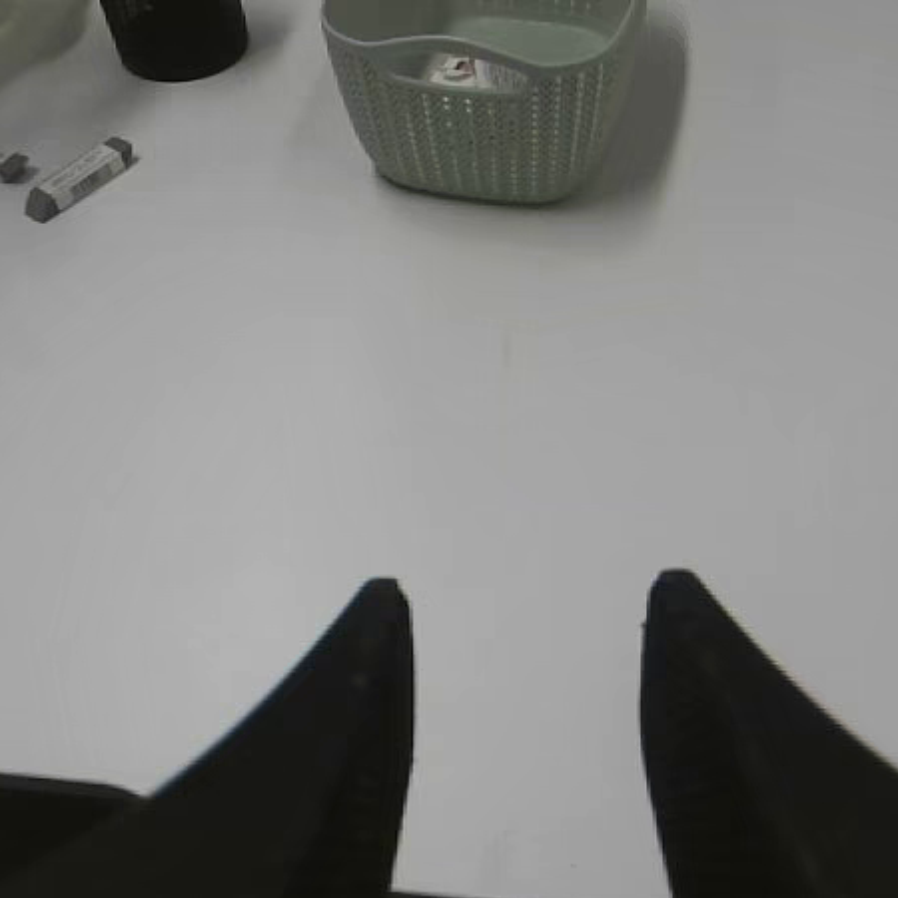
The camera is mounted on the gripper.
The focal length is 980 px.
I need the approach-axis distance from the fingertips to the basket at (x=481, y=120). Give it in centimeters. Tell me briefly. Still 38.4 centimetres.
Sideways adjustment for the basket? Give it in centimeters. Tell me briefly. Should be 1.7 centimetres to the left.
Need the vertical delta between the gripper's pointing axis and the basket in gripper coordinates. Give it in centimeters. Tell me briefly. Offset is 2.0 centimetres up.
